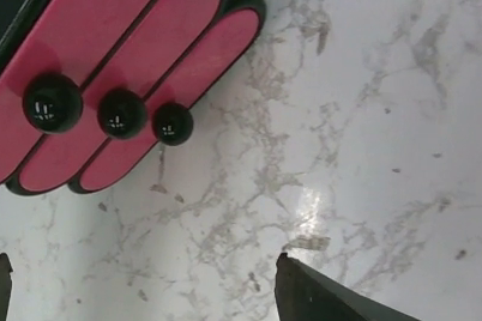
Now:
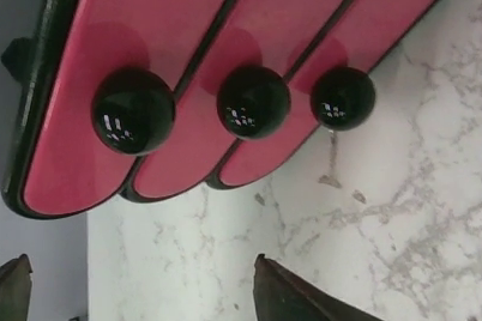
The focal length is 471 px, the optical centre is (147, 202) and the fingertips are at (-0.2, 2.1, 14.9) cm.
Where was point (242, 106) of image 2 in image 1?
[117, 114]
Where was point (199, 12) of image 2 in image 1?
[98, 48]
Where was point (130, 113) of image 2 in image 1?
[54, 102]
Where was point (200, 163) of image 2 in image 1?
[71, 163]
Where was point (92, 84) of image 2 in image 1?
[24, 81]
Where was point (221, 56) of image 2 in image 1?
[101, 83]
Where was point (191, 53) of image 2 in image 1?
[86, 75]
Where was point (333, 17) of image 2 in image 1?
[170, 69]
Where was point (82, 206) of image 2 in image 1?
out of view
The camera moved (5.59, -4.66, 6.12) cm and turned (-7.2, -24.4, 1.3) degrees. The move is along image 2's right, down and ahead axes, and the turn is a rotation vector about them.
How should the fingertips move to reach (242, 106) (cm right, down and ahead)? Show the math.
Same point in image 1: (117, 114)
Lens distortion: small
Without the rotation = (117, 114) rotated by (7.2, 24.4, -1.3) degrees = (325, 40)
Shift in x = 325 - 242 = 83 px
Pixels from centre = 325 - 147 = 178 px
Depth = (focal length * move right - pixels from centre * move ahead) / shift = (471 * 5.59 - 178 * 6.12) / 83 = (2632.89 - 1089.36) / 83 = 1543.53 / 83 = 18.6 cm
Right of the camera = (x - centre x) * depth / focal length = (242 - 147) * 18.6 / 471 = 3.8 cm
Down from the camera = (y - centre y) * depth / focal length = (106 - 202) * 18.6 / 471 = -3.8 cm
From the fingertips = (right, down, depth) - fingertips = (3.8, -3.8, 18.6) - (-0.2, 2.1, 14.9) = (4.0, -5.9, 3.7) cm
Between the fingers? no
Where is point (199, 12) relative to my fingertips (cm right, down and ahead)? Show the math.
Same point in image 1: (98, 48)
Lens distortion: small
Without the rotation = (98, 48) rotated by (7.2, 24.4, -1.3) degrees = (303, -32)
Shift in x = 303 - 199 = 104 px
Pixels from centre = 303 - 147 = 156 px
Depth = (focal length * move right - pixels from centre * move ahead) / shift = (471 * 5.59 - 156 * 6.12) / 104 = (2632.89 - 954.72) / 104 = 1678.17 / 104 = 16.1 cm
Right of the camera = (x - centre x) * depth / focal length = (199 - 147) * 16.1 / 471 = 1.8 cm
Down from the camera = (y - centre y) * depth / focal length = (12 - 202) * 16.1 / 471 = -6.5 cm
From the fingertips = (right, down, depth) - fingertips = (1.8, -6.5, 16.1) - (-0.2, 2.1, 14.9) = (2.0, -8.6, 1.2) cm
Between the fingers? no
